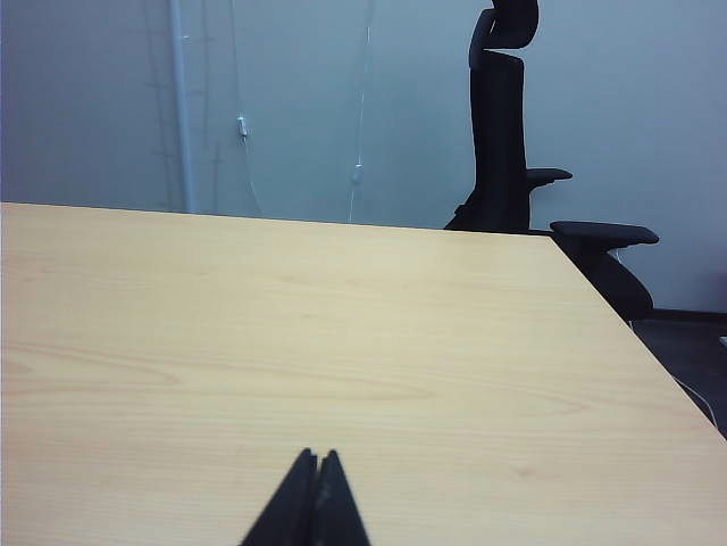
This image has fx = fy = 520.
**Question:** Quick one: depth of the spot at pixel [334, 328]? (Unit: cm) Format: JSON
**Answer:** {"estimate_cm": 46.8}

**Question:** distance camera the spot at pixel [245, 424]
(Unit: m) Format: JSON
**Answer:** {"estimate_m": 0.348}

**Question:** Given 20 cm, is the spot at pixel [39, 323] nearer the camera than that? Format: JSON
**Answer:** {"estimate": false}

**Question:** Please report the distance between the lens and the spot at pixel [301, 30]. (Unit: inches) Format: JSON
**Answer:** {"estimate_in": 66.4}

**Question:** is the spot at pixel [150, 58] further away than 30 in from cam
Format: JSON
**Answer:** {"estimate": true}

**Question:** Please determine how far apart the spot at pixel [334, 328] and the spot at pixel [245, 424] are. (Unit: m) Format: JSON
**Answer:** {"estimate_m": 0.140}

